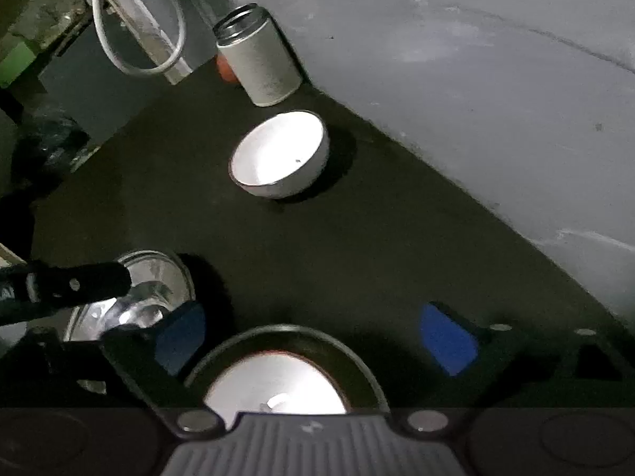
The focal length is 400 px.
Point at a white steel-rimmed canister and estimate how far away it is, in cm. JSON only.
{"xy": [250, 43], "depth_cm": 37.9}
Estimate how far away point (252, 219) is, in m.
0.336
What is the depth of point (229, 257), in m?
0.320
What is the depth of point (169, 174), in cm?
44.0
